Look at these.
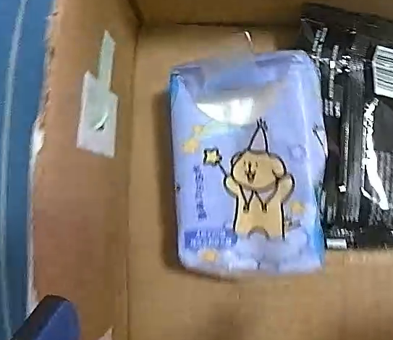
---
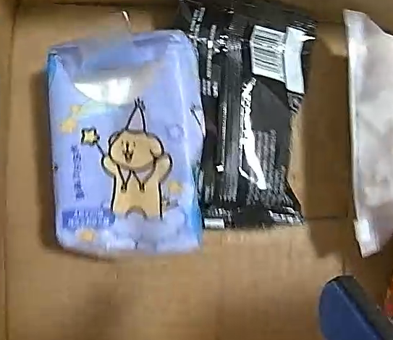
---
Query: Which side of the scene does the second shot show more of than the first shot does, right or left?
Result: right
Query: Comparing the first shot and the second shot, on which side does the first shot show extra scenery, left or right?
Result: left
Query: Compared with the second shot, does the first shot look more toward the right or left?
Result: left
